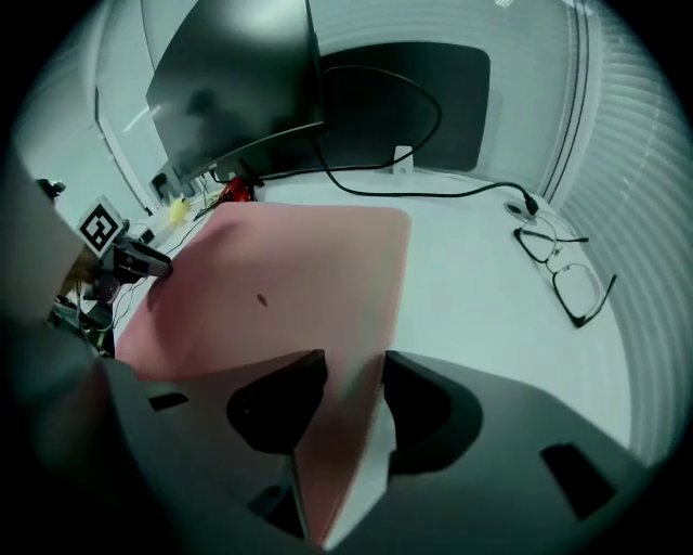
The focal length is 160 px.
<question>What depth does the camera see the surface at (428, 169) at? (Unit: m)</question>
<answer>0.291 metres</answer>
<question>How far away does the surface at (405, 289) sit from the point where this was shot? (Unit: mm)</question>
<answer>152 millimetres</answer>
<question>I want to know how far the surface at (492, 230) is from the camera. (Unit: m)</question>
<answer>0.179 metres</answer>
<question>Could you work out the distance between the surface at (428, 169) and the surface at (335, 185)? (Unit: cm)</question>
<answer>19.8 centimetres</answer>
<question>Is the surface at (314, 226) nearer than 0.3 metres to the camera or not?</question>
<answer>Yes</answer>
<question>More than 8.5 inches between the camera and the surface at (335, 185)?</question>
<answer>Yes</answer>
